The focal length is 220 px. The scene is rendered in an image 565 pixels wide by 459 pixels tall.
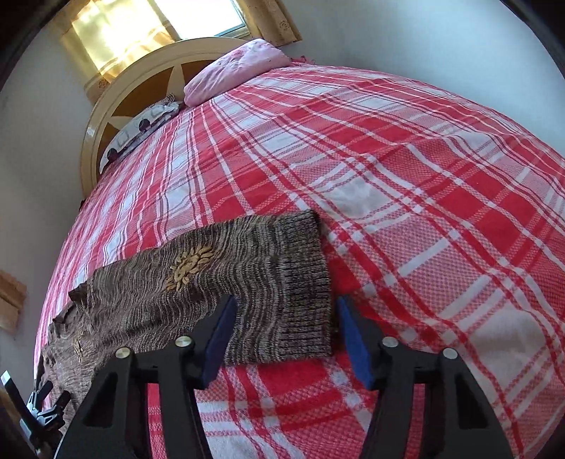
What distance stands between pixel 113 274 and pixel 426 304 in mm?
351

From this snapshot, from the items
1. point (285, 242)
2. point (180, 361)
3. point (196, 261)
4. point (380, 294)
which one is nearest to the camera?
point (180, 361)

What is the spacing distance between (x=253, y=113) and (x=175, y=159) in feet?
0.669

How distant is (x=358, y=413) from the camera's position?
0.078 m

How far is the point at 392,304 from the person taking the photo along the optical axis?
0.109 meters

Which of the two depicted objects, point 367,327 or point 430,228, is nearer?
point 367,327

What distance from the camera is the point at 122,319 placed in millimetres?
177

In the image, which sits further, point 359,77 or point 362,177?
point 359,77

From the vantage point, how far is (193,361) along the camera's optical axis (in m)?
0.066

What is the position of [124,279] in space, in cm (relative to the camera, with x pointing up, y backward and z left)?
(-4.7, -22.2, 20.7)

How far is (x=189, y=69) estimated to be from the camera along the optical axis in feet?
3.232

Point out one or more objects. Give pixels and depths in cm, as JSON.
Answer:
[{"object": "bed", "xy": [405, 184], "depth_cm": 15.7}]

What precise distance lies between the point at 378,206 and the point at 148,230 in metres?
0.299

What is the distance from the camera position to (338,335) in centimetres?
11.3

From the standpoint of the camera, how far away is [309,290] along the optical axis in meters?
0.130

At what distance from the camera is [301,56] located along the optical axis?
1.049 metres

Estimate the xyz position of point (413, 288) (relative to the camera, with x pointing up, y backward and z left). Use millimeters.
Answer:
(-27, -109, -76)

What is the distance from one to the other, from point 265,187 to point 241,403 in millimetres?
198
